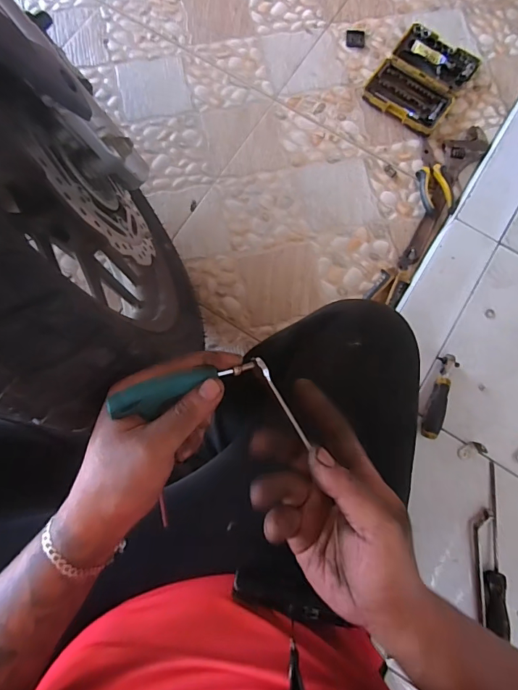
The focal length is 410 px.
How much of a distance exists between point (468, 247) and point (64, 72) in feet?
1.934

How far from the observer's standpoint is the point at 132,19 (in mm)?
776

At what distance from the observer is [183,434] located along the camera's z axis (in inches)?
11.05

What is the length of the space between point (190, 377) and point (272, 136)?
0.615m

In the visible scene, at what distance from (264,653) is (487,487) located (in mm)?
424

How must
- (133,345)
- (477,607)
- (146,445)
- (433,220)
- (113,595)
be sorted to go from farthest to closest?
1. (433,220)
2. (477,607)
3. (113,595)
4. (133,345)
5. (146,445)

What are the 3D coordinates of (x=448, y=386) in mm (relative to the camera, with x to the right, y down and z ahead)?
(272, 57, 590)

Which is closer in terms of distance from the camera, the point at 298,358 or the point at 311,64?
the point at 298,358

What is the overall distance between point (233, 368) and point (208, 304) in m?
0.413

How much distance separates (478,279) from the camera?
633 mm

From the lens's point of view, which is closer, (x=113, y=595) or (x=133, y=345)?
(x=133, y=345)

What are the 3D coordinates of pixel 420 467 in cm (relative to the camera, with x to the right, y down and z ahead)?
(23.5, 17.5, 60.7)

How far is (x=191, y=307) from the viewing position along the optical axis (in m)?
0.592

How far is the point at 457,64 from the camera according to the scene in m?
0.731

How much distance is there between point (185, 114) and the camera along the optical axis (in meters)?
0.756

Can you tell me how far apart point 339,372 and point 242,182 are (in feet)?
1.516

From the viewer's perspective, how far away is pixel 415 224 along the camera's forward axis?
0.714 metres

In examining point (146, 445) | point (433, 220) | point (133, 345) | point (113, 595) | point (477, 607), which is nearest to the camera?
point (146, 445)

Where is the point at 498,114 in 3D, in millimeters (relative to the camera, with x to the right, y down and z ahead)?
(457, -443, 740)

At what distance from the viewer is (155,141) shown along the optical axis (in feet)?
2.443

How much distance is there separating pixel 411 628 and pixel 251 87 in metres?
0.838

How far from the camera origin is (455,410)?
0.610m

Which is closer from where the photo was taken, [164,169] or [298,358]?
[298,358]
